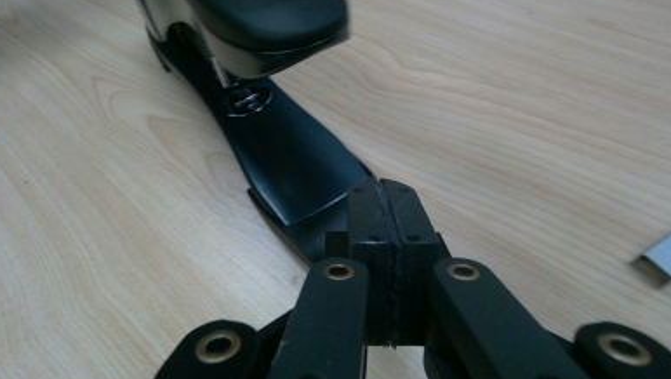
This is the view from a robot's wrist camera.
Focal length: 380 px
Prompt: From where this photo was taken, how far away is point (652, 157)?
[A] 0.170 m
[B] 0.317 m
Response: [A] 0.170 m

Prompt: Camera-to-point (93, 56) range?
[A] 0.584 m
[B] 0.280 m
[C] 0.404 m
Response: [B] 0.280 m

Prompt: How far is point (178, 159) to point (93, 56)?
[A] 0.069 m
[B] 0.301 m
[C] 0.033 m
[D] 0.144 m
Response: [D] 0.144 m

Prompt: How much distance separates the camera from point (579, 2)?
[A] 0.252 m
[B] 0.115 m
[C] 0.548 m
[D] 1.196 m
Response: [A] 0.252 m

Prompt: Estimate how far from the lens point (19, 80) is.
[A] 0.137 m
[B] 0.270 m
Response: [B] 0.270 m

